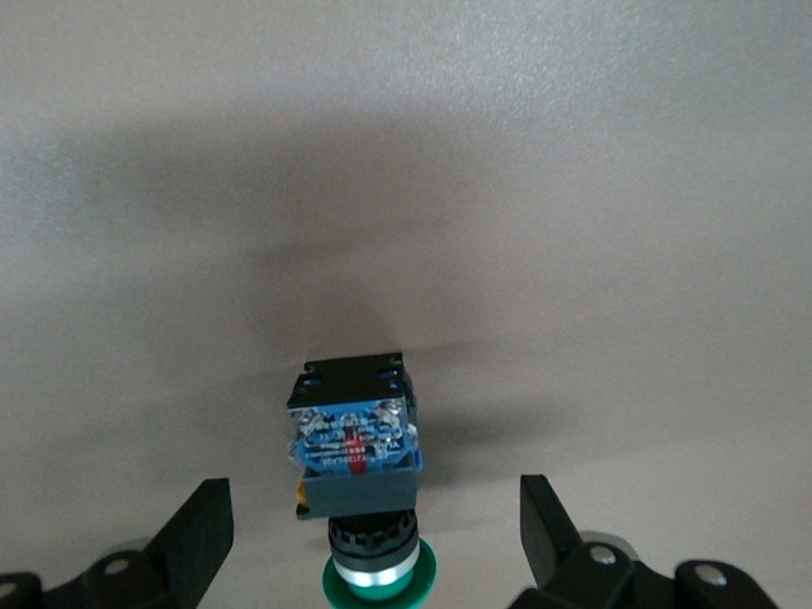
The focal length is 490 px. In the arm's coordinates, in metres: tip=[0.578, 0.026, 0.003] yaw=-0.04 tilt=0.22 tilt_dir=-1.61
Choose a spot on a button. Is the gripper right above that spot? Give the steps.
Button: pixel (360, 489)
Going straight down, the gripper lands at: (376, 485)
Error right in the picture ≈ -0.003 m
Error up in the picture ≈ 0.018 m
Picture right, in the arm's axes = (cos(yaw), sin(yaw)) = (cos(-0.04), sin(-0.04)) = (0.999, -0.040)
Picture up, in the arm's axes = (-sin(yaw), cos(yaw)) = (0.040, 0.999)
Move = error right · picture right + error up · picture up = -0.003 · (0.999, -0.040) + 0.018 · (0.040, 0.999) = (-0.002, 0.018) m
Target = tip + move = (0.578, 0.026) + (-0.002, 0.018) = (0.576, 0.044) m
Length of the move = √((-0.002)² + 0.018²) = 0.018 m
Lined up (within 0.02 m)? 0.018 < 0.02, so yes
